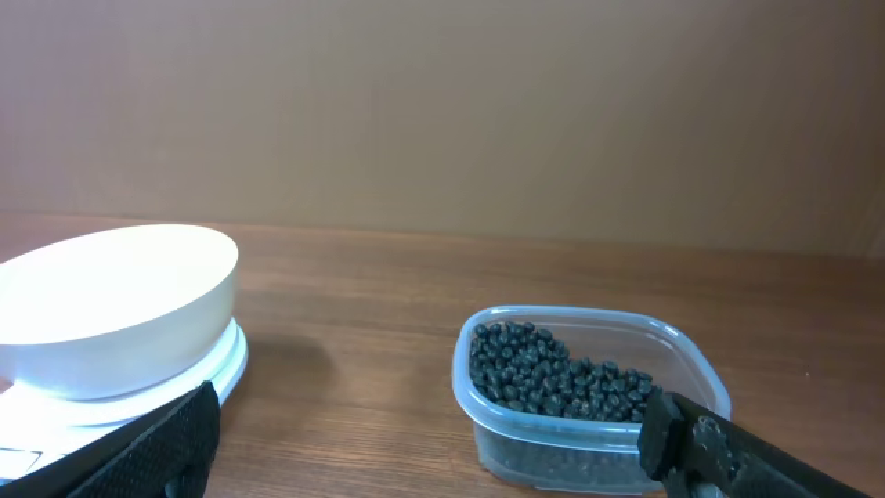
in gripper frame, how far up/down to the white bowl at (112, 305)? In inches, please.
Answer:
down 4.9
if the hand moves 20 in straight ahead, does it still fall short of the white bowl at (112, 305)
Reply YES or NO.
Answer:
NO
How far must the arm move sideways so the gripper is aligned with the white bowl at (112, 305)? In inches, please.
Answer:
left 10.7
